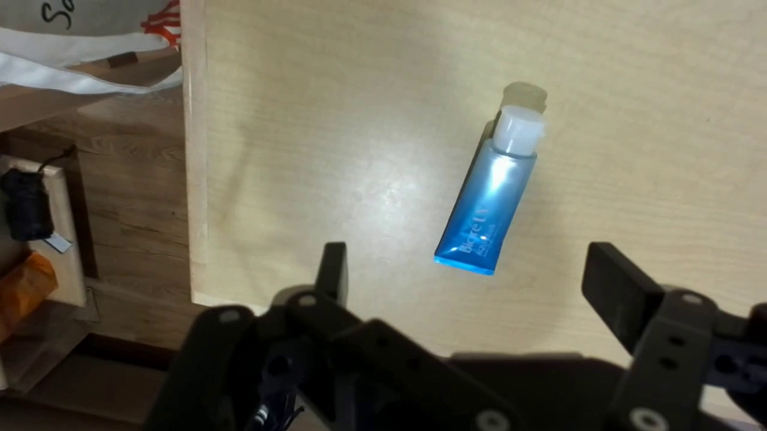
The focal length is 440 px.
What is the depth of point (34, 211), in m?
1.19
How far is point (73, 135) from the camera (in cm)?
125.0
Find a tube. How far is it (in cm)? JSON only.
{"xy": [467, 252], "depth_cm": 36.9}
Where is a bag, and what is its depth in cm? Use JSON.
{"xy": [60, 33], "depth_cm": 36.2}
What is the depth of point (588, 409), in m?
0.08
